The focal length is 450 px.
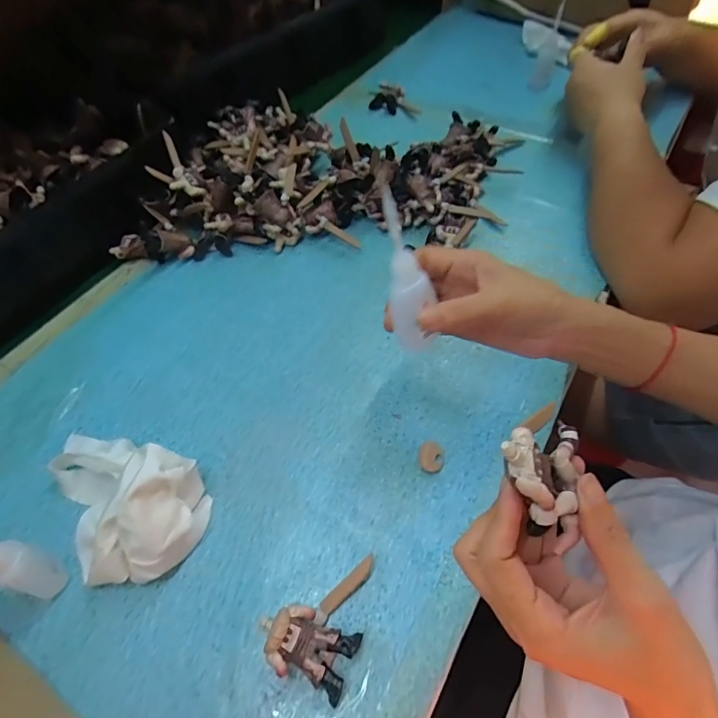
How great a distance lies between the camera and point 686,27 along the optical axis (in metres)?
0.529

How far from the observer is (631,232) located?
40.3cm

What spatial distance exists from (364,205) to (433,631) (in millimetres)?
388

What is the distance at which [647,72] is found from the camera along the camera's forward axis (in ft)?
1.976

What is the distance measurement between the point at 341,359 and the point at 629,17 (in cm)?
51.8

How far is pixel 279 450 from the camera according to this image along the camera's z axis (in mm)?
352

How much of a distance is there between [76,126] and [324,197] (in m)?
0.301

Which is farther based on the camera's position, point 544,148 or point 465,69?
point 465,69

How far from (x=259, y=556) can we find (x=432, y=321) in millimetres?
195

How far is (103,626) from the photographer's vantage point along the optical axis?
288 millimetres

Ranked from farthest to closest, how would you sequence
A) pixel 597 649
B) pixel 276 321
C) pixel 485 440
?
pixel 276 321 > pixel 485 440 > pixel 597 649

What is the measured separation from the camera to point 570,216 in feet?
1.630

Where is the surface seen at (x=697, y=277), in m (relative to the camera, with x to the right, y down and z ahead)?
(0.285, -0.068, 0.381)

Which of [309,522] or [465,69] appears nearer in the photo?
[309,522]

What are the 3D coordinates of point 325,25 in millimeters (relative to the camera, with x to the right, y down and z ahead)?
(-51, -505, 687)

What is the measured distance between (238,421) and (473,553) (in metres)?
0.214

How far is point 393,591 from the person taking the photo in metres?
0.294

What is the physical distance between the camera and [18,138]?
18.90 inches

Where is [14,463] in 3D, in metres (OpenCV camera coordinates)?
(-0.265, 0.080, 0.349)

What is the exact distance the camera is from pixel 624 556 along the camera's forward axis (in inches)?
7.60

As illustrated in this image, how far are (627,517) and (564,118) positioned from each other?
0.464 metres

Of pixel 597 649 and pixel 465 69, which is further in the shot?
pixel 465 69

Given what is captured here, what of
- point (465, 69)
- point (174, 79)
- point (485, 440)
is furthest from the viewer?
point (465, 69)
